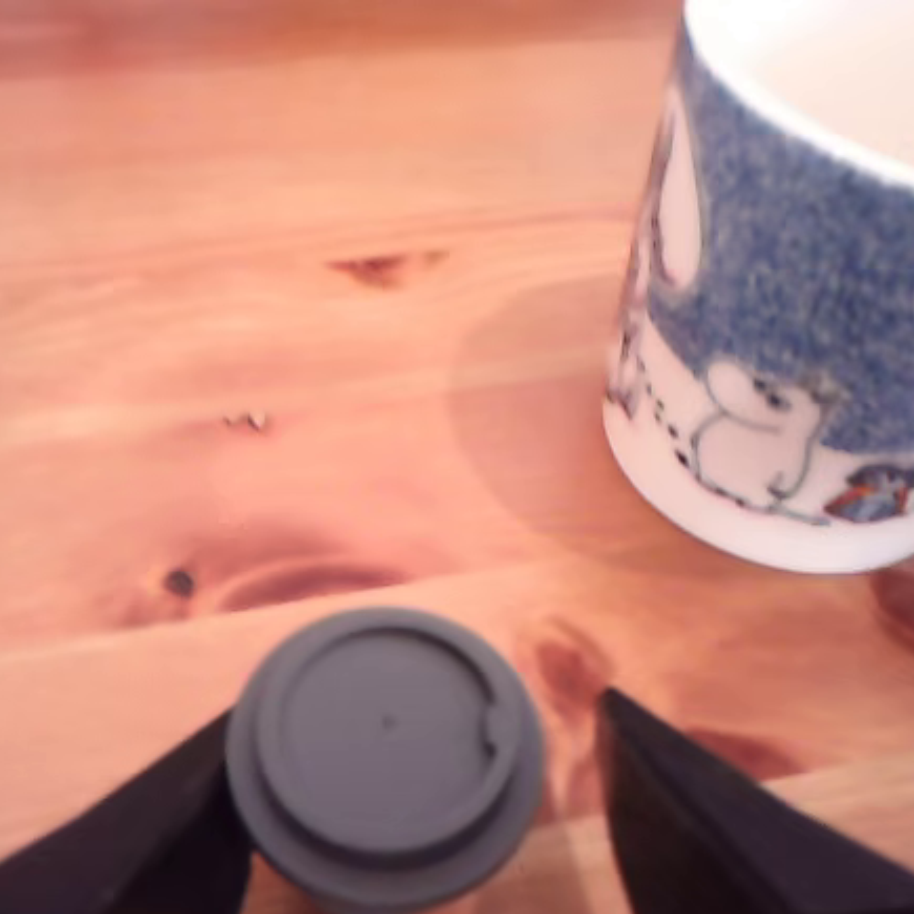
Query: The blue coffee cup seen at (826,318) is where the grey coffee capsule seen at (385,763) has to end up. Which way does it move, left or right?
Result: Right
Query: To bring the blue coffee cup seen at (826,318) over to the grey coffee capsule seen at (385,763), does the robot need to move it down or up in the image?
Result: Down
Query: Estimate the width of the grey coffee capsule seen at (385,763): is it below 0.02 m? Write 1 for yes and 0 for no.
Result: 0
